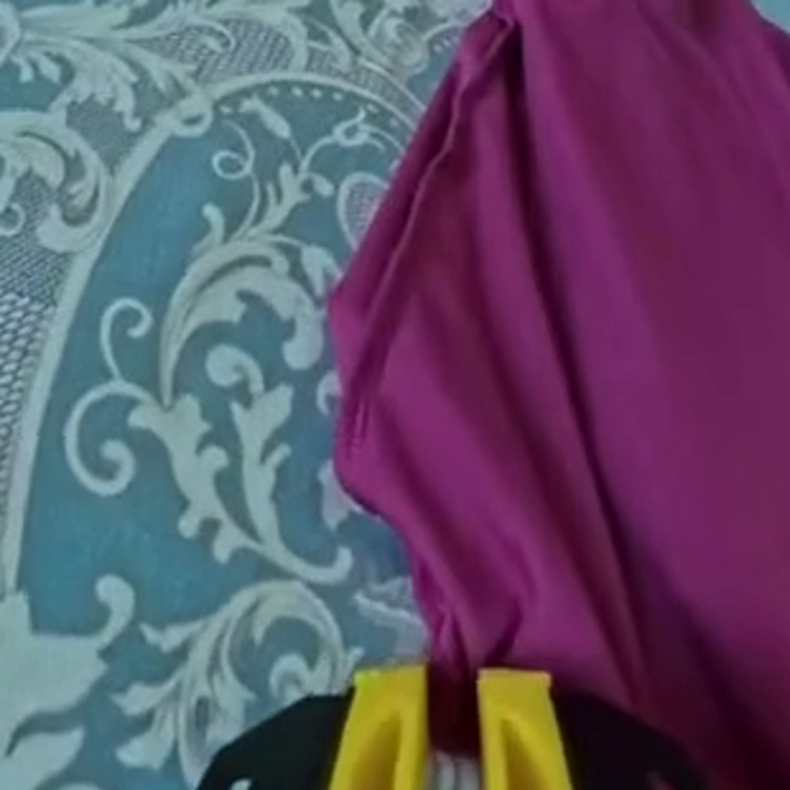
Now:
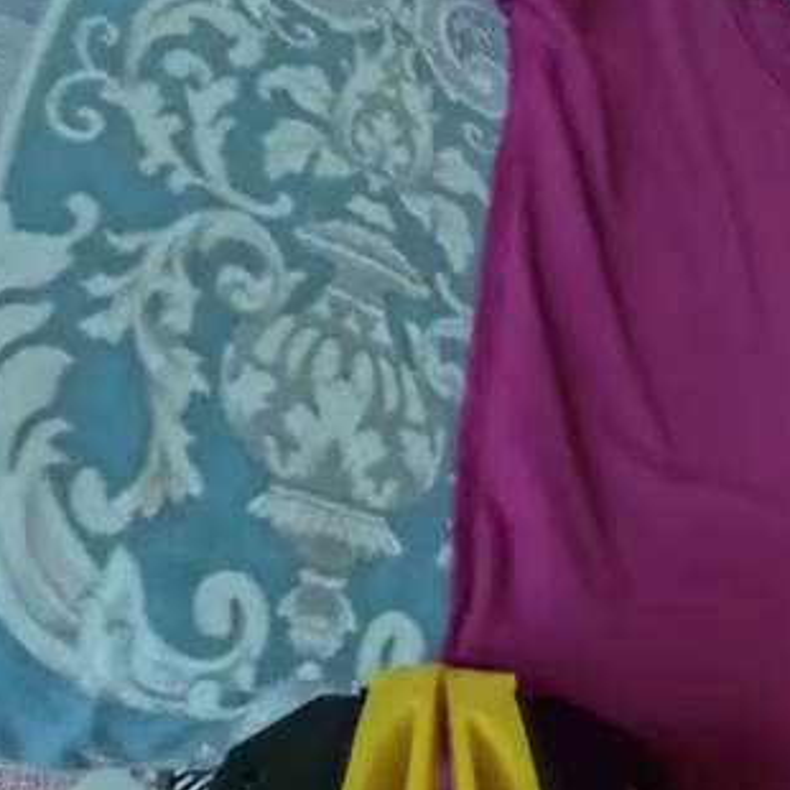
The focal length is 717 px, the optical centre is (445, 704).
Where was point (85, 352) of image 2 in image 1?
[125, 787]
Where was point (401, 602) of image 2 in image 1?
out of view
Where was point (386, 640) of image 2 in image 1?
out of view
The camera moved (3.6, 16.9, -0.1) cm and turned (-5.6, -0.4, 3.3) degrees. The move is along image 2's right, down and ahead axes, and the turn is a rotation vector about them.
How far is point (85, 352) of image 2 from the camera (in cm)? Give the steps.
Same point in image 1: (125, 787)
Lens distortion: too large to triangulate
Depth ≈ 27.0 cm
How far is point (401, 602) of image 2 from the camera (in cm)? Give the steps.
Same point in image 1: out of view, so can't triangulate
Depth ≈ 36.2 cm
